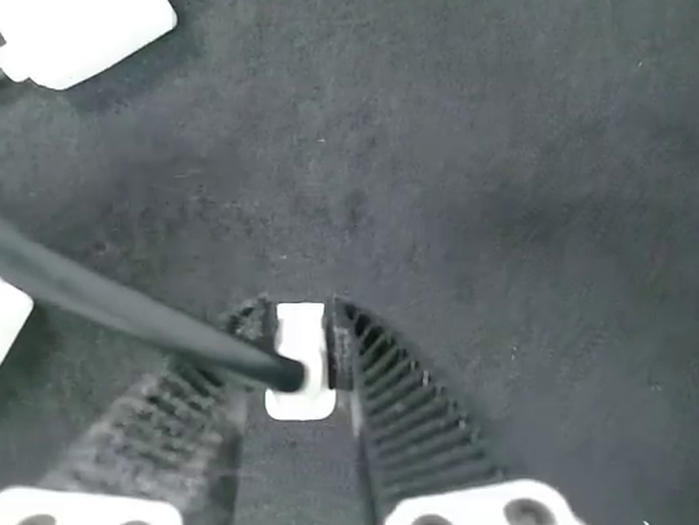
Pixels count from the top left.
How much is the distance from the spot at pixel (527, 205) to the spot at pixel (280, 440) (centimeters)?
12.0 centimeters
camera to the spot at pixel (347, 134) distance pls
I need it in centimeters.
21.0 centimeters
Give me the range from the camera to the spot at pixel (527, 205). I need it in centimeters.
21.1 centimeters
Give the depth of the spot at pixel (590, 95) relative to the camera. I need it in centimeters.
20.9 centimeters
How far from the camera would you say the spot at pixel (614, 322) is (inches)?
8.4 inches
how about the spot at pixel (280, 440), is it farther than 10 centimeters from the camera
yes
